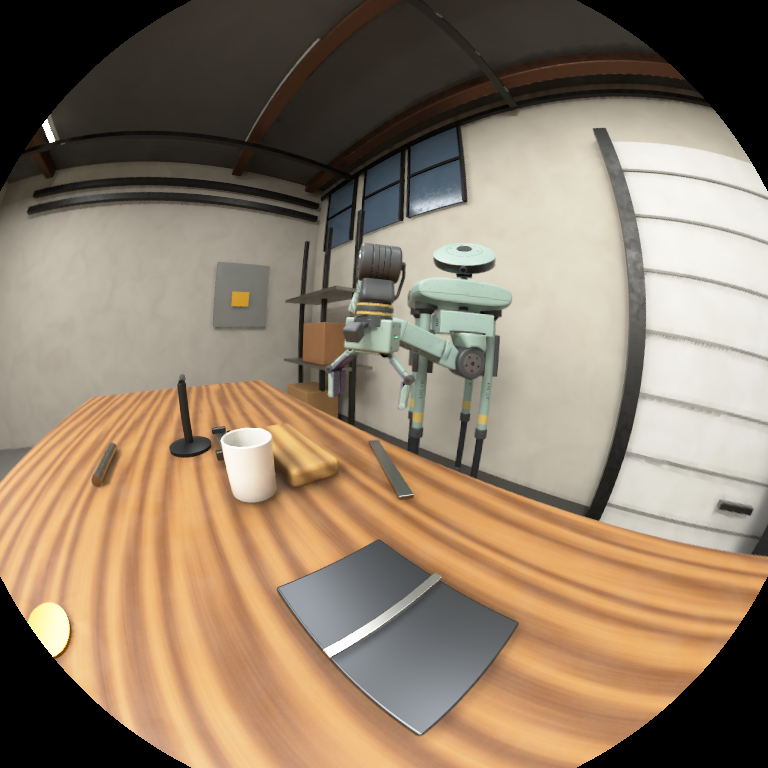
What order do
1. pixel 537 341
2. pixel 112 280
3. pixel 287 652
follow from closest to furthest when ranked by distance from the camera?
1. pixel 287 652
2. pixel 537 341
3. pixel 112 280

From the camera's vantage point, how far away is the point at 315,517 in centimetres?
30.2

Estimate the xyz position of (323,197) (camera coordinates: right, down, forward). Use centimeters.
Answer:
(-88.9, -274.0, 304.5)

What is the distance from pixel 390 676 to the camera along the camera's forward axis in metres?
0.097

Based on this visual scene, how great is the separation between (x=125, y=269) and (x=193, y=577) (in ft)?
11.206

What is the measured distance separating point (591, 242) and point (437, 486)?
171.0 cm

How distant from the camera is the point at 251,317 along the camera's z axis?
286.5cm

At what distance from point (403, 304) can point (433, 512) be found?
2.128 metres

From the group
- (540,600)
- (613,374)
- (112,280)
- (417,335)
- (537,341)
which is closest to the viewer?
(540,600)

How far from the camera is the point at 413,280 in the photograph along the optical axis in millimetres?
2139

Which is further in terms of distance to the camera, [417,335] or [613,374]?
[613,374]

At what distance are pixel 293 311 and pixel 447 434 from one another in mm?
2575

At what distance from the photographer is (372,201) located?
2.367 m

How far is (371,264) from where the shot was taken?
379mm

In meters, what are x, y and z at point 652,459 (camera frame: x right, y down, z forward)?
(1.521, 0.428, 0.849)

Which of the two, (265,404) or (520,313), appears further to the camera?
(520,313)

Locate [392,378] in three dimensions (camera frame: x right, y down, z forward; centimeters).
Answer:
(8.0, -5.2, 244.0)

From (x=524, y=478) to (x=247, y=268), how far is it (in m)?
3.593

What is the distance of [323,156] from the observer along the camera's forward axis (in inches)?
88.66

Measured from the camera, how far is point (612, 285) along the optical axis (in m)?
1.021

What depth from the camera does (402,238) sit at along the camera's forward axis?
7.123ft

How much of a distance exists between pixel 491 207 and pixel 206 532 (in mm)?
2219

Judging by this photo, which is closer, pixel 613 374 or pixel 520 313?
pixel 613 374
